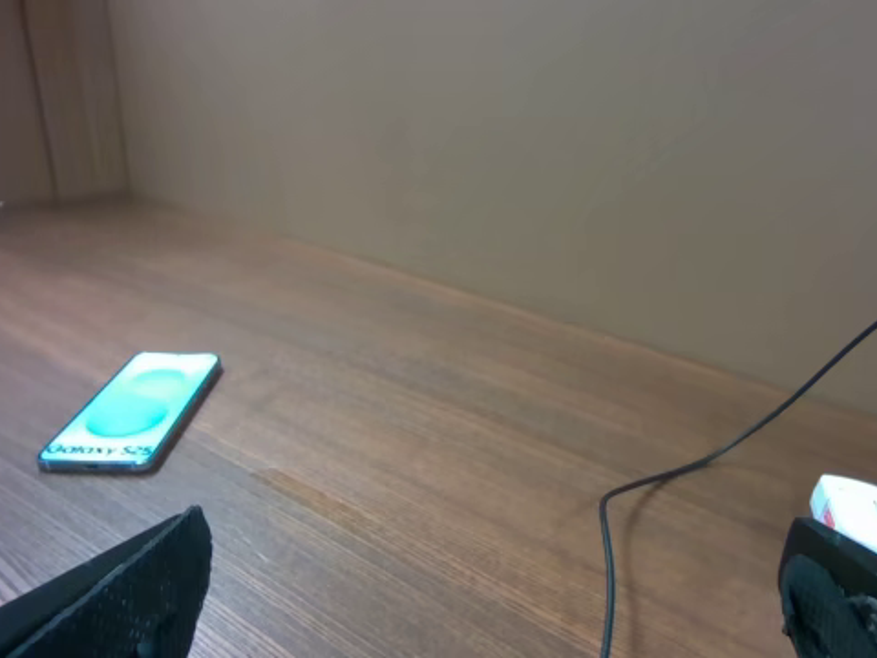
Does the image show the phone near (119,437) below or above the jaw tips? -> Above.
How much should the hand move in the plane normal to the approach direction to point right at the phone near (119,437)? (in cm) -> Left 25.0 cm / down 15.5 cm.
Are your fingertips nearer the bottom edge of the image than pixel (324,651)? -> No.
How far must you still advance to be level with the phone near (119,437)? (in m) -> Around 0.248 m.
